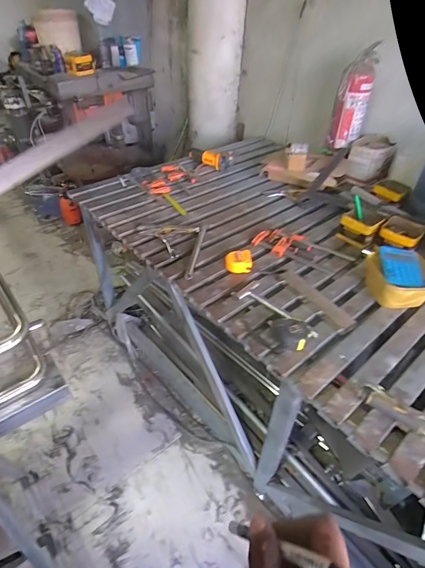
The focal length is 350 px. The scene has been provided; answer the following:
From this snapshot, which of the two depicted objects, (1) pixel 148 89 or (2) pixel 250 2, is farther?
(1) pixel 148 89

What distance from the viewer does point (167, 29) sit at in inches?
82.67

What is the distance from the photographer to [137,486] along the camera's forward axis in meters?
1.42

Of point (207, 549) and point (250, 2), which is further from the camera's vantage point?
point (250, 2)

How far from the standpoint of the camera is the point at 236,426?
1.38 m

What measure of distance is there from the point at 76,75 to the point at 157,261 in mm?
1398

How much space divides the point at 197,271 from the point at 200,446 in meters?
0.88

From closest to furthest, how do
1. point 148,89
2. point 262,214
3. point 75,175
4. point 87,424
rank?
1. point 262,214
2. point 87,424
3. point 148,89
4. point 75,175

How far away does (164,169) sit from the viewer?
161.0cm

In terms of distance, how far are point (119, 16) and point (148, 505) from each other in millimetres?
2640

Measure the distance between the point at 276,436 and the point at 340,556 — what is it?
831 mm

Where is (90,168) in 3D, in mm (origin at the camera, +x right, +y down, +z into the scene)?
(-781, -738, 2238)

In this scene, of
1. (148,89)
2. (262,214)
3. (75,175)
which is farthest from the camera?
(75,175)

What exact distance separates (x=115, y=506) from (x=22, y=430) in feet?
1.89

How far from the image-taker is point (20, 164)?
54.9cm

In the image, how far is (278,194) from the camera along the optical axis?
1481 millimetres

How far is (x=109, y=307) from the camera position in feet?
6.20

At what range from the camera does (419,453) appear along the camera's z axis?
2.243 feet

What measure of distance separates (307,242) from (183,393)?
3.144 feet

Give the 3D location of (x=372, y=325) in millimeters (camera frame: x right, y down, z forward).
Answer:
(426, 111, 933)

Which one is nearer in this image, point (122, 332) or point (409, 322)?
point (409, 322)

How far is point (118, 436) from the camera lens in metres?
1.57

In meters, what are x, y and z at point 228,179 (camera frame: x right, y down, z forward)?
(0.074, -0.471, 1.575)
